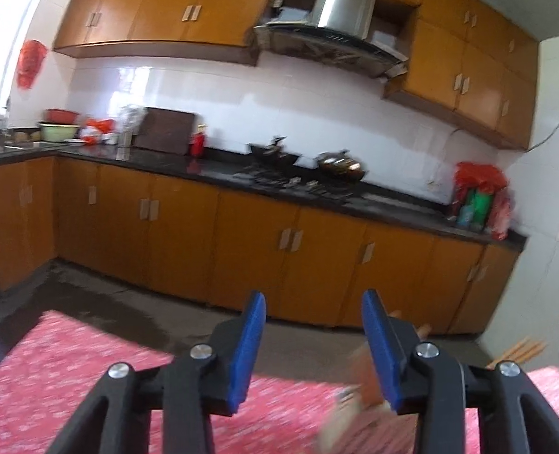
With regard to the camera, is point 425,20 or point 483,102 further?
point 483,102

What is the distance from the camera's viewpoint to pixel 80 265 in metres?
1.59

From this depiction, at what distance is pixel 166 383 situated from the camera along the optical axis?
6.6 centimetres

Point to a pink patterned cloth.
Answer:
(84, 390)

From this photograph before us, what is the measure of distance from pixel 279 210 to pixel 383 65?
1.06 metres

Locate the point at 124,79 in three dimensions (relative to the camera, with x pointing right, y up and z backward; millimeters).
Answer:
(-1225, 1115, -1748)

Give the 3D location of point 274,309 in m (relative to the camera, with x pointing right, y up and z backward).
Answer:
(-0.032, -0.459, -1.547)

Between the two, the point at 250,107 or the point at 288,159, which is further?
the point at 250,107

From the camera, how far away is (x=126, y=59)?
170.6 cm

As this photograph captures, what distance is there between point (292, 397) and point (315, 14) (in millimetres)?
1796

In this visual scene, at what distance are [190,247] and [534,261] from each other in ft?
6.89

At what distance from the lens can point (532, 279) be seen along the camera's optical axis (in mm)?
1267

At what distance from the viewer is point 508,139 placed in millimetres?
1439

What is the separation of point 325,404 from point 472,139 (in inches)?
87.96

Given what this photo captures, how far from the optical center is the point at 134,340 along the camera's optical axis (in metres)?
1.19

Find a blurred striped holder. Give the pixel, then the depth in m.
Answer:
(363, 436), 0.246 m

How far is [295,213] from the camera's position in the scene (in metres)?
1.39

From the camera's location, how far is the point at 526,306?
1.26 meters

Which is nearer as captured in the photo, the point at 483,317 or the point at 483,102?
the point at 483,102
